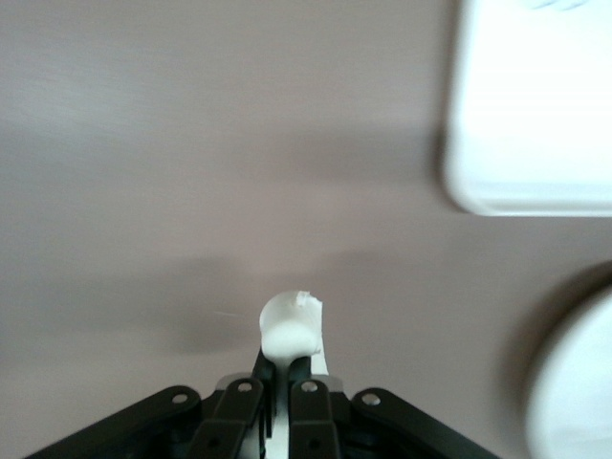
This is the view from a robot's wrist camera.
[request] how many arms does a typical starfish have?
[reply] five
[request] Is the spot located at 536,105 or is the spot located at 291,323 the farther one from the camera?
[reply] the spot located at 536,105
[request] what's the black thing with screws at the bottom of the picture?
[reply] a robot gripper
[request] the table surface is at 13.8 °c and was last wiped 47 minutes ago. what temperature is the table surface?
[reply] 13.8 °c
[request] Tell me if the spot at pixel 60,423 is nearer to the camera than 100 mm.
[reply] no
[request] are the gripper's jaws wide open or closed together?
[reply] closed together
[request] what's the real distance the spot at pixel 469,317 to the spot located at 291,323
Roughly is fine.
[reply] ~183 mm
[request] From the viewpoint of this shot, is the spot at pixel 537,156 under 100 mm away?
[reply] no
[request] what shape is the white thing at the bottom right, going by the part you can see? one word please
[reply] round
